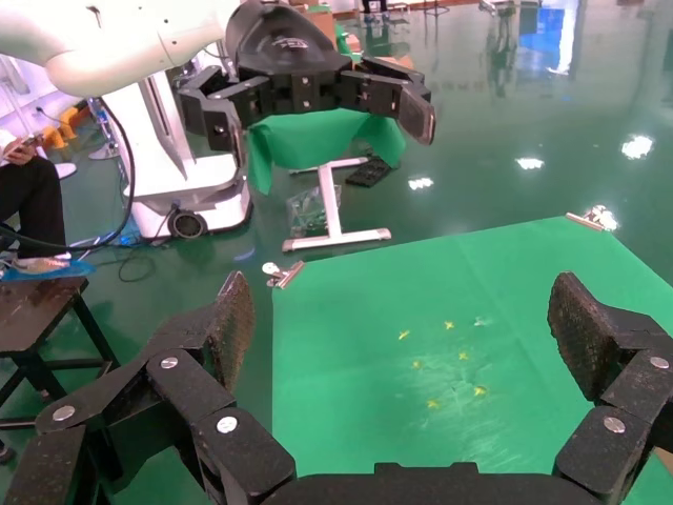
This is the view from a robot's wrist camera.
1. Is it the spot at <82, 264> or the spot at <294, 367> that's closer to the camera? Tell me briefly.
Should be the spot at <294, 367>.
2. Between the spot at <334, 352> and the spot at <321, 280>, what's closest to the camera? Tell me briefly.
I'd say the spot at <334, 352>.
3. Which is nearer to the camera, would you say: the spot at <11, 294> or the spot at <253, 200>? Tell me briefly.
Looks like the spot at <11, 294>.
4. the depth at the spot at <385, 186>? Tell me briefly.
Around 267 cm.
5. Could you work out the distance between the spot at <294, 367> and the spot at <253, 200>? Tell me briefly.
About 236 cm, straight-line.
